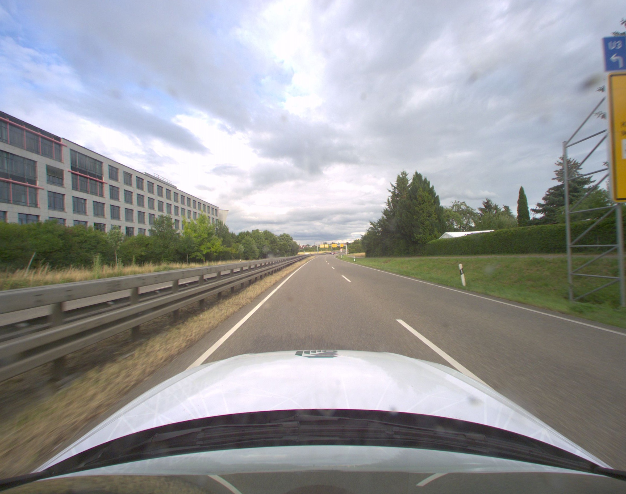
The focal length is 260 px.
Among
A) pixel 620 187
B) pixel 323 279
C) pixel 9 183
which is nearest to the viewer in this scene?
pixel 620 187

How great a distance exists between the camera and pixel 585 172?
6.99 metres

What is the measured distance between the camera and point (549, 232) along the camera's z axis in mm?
17629

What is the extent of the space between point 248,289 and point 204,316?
440 cm

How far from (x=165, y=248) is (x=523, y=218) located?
4948cm

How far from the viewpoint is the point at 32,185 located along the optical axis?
107 ft

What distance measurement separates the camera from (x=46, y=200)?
1333 inches

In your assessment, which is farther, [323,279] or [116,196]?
[116,196]

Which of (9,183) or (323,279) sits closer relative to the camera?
(323,279)

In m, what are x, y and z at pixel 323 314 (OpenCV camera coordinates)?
(0.26, 1.67, 6.44)

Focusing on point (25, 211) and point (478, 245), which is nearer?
point (478, 245)

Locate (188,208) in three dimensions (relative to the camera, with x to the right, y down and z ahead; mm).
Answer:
(-34670, -10494, 72319)

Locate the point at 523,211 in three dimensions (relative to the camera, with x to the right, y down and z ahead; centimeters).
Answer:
(2656, -443, 3265)

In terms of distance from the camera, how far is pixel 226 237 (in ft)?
206

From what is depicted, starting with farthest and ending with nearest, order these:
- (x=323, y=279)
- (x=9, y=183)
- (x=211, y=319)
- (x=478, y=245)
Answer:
(x=9, y=183)
(x=478, y=245)
(x=323, y=279)
(x=211, y=319)

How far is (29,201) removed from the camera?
31.8 m

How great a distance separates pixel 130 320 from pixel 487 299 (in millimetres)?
9149

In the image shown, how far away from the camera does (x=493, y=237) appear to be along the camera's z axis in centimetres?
2290

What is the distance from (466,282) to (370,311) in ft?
24.3

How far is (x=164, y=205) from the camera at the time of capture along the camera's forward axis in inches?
2389

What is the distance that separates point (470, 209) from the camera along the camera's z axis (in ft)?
142

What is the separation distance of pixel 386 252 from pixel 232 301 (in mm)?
48529

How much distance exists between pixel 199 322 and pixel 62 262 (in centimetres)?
2958
